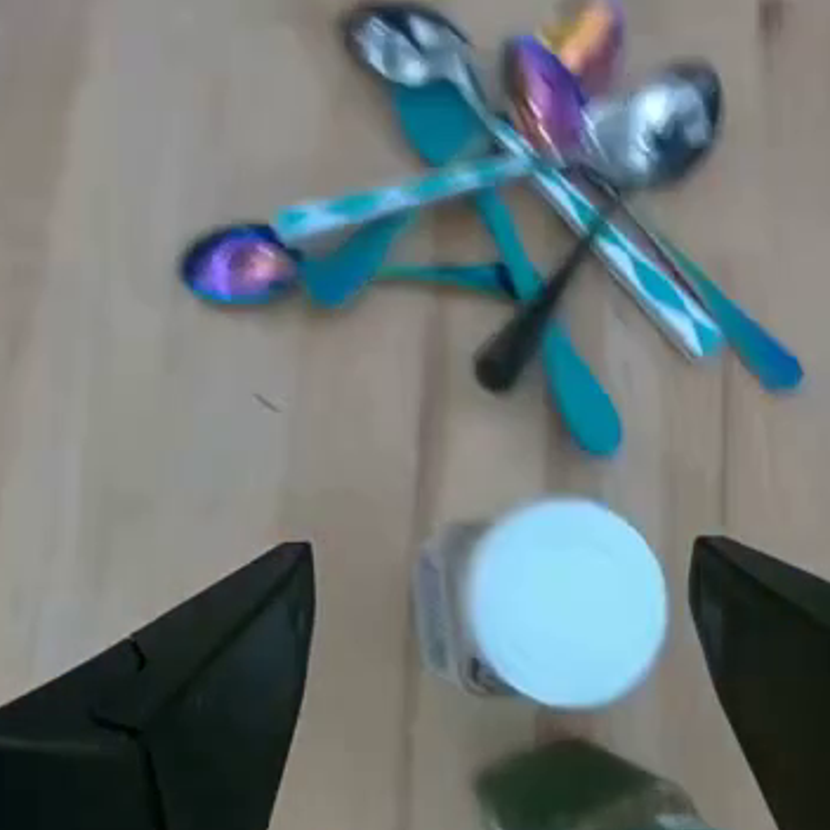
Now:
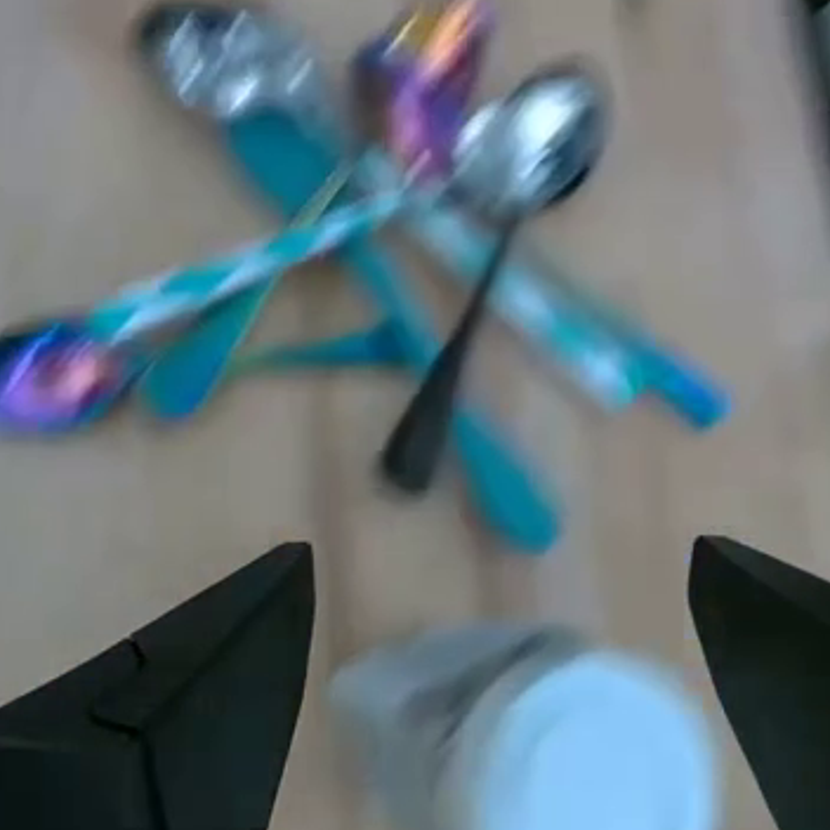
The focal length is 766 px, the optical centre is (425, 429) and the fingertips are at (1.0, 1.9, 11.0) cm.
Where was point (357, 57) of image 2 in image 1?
[508, 46]
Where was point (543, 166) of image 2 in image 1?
[656, 149]
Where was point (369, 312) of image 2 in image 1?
[494, 248]
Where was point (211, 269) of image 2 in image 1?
[365, 200]
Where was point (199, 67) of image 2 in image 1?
[385, 46]
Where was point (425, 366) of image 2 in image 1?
[529, 298]
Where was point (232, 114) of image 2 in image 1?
[404, 83]
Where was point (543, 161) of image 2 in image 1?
[656, 145]
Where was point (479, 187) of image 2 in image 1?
[599, 160]
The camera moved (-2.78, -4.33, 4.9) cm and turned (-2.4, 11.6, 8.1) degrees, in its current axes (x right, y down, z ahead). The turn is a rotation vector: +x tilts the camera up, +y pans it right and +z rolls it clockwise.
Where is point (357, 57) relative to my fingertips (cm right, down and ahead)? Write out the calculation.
Match in image 1: (508, 46)
Lens distortion: small
Corrected for the turn = (508, 46) rotated by (2.4, -11.6, -8.1) degrees = (294, 6)
Shift in x = 294 − 357 = -63 px
Pixels from centre = 294 − 425 = -131 px
Depth = (focal length × move right − pixels from centre × move ahead) ÷ shift = (766 × (-2.78) − (-131) × 4.9) ÷ (-63) = (-2129.48 − (-641.9)) ÷ (-63) = -1487.58 ÷ (-63) = 23.6 cm
Right of the camera = (x − centre x) × depth ÷ focal length = (357 − 425) × 23.6 ÷ 766 = -2.1 cm
Down from the camera = (y − centre y) × depth ÷ focal length = (57 − 429) × 23.6 ÷ 766 = -11.5 cm
From the fingertips = (right, down, depth) − fingertips = (-2.1, -11.5, 23.6) − (1.0, 1.9, 11.0) = (-3.1, -13.4, 12.6) cm
Would the fingertips close on that exact spot? no
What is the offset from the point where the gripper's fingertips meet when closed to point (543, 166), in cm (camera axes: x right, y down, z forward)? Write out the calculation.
Match in image 1: (656, 149)
Lens distortion: small
Corrected for the turn = (656, 149) rotated by (2.4, -11.6, -8.1) degrees = (455, 104)
Shift in x = 455 − 543 = -88 px
Pixels from centre = 455 − 425 = 30 px
Depth = (focal length × move right − pixels from centre × move ahead) ÷ shift = (766 × (-2.78) − 30 × 4.9) ÷ (-88) = (-2129.48 − 147) ÷ (-88) = -2276.48 ÷ (-88) = 25.9 cm
Right of the camera = (x − centre x) × depth ÷ focal length = (543 − 425) × 25.9 ÷ 766 = 4.0 cm
Down from the camera = (y − centre y) × depth ÷ focal length = (166 − 429) × 25.9 ÷ 766 = -8.9 cm
From the fingertips = (right, down, depth) − fingertips = (4.0, -8.9, 25.9) − (1.0, 1.9, 11.0) = (3.0, -10.8, 14.9) cm
Would the fingertips close on that exact spot? no
